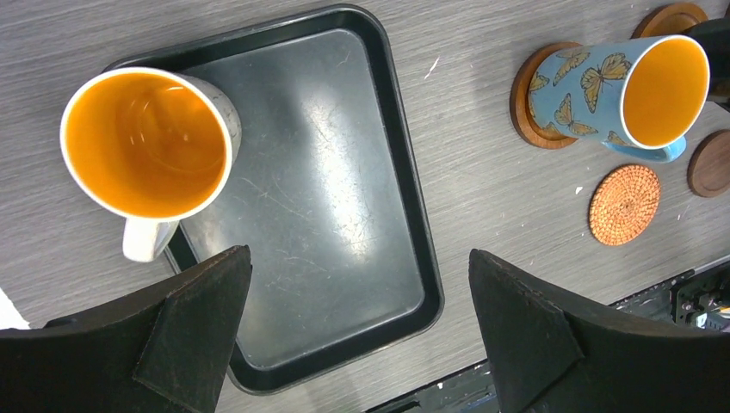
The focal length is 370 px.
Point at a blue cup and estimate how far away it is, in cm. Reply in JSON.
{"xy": [616, 94], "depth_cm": 27.9}
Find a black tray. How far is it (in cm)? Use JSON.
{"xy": [318, 202], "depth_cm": 37.0}
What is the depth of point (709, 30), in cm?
35.4
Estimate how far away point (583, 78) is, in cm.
30.9
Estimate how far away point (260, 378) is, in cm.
40.1
